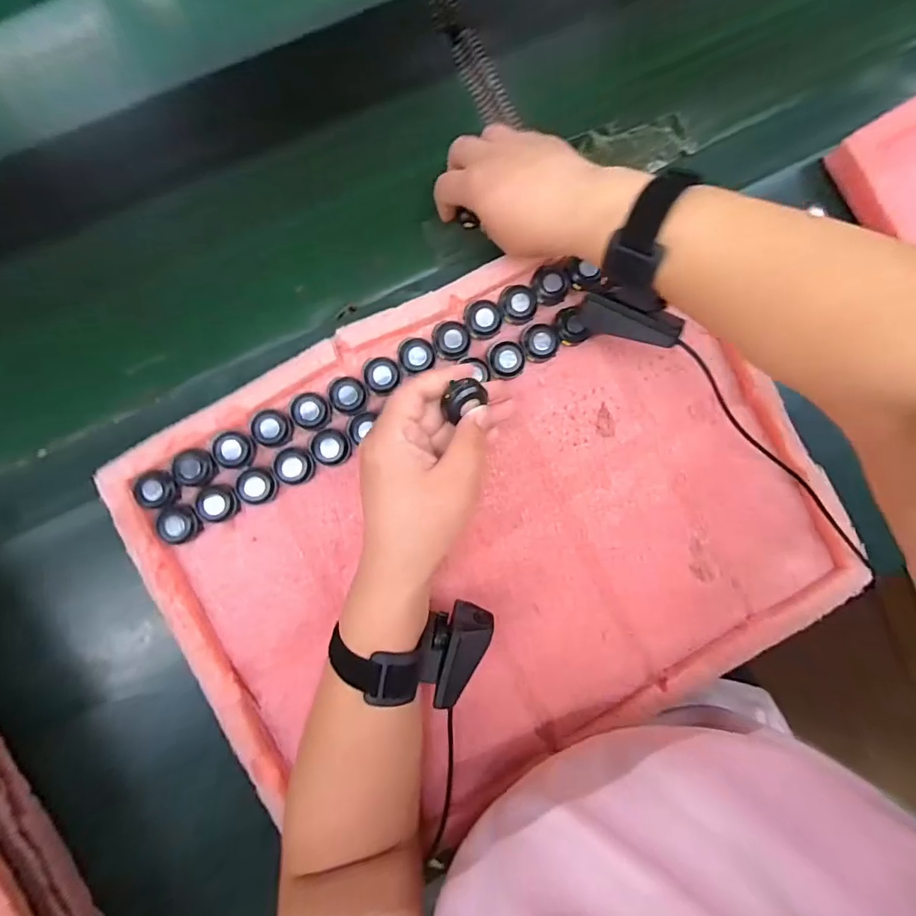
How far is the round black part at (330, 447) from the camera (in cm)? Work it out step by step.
Edge pixels: (310, 448), (351, 448)
Physical span ≈ 3.1 cm
Span in pixels = 351 - 310 = 41 px
Focal length ≈ 470 px
Depth = focal length × physical span / span in pixels = 470 × 3.1 / 41 = 35.5 cm
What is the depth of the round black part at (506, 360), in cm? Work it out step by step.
Edge pixels: (487, 360), (525, 360)
Physical span ≈ 3.0 cm
Span in pixels = 525 - 487 = 38 px
Depth = focal length × physical span / span in pixels = 470 × 3.0 / 38 = 37.1 cm
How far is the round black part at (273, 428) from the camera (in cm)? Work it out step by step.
Edge pixels: (250, 427), (292, 427)
Physical span ≈ 3.1 cm
Span in pixels = 292 - 250 = 42 px
Depth = focal length × physical span / span in pixels = 470 × 3.1 / 42 = 34.7 cm
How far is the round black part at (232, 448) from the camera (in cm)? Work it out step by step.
Edge pixels: (211, 450), (253, 450)
Physical span ≈ 3.1 cm
Span in pixels = 253 - 211 = 42 px
Depth = focal length × physical span / span in pixels = 470 × 3.1 / 42 = 34.7 cm
